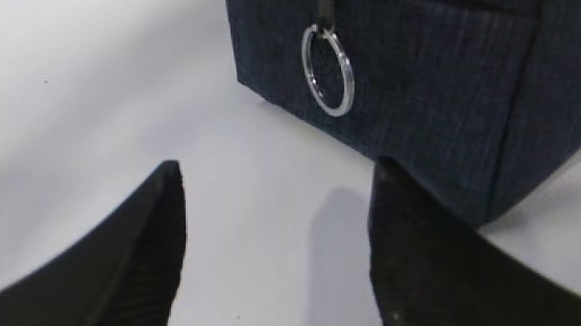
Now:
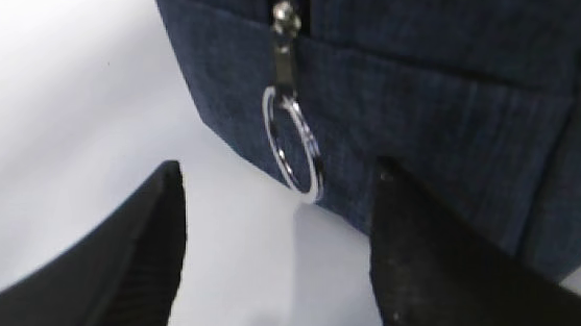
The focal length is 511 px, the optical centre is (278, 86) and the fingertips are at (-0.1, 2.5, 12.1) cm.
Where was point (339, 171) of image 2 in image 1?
[359, 101]
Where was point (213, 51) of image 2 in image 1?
[265, 0]
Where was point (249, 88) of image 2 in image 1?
[291, 32]
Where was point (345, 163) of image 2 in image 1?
[364, 93]
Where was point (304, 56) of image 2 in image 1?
out of view
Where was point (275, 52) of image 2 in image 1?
out of view
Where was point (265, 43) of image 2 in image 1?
out of view
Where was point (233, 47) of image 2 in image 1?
out of view
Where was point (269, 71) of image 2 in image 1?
[311, 12]
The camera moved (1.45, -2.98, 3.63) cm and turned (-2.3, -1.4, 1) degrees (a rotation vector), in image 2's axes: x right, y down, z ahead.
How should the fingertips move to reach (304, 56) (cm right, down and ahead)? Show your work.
Match in image 1: out of view, so can't triangulate
Estimated depth: about 11.5 cm
Right of the camera = (x - centre x) * depth / focal length = (304 - 278) * 11.5 / 511 = 0.6 cm
Down from the camera = (y - centre y) * depth / focal length = (56 - 86) * 11.5 / 511 = -0.7 cm
Offset = (right, down, depth) - fingertips = (0.6, -0.7, 11.5) - (-0.1, 2.5, 12.1) = (0.7, -3.2, -0.6) cm
If I closed now, would that point be between the fingertips? no
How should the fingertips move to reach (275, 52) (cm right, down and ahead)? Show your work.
Match in image 1: out of view, so can't triangulate
Estimated depth: about 11.9 cm
Right of the camera = (x - centre x) * depth / focal length = (275 - 278) * 11.9 / 511 = -0.1 cm
Down from the camera = (y - centre y) * depth / focal length = (52 - 86) * 11.9 / 511 = -0.8 cm
Offset = (right, down, depth) - fingertips = (-0.1, -0.8, 11.9) - (-0.1, 2.5, 12.1) = (0.0, -3.3, -0.2) cm
If I closed now, would that point be between the fingertips? no
